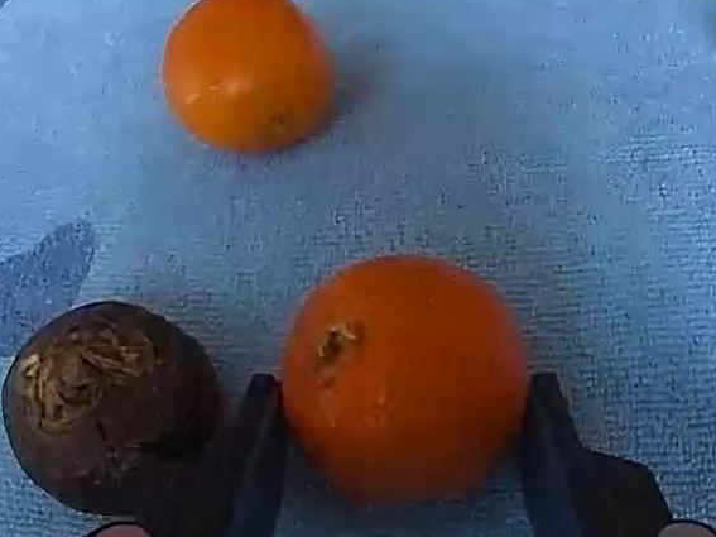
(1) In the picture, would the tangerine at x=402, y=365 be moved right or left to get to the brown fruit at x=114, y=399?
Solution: left
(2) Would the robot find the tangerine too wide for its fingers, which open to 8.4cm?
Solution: no
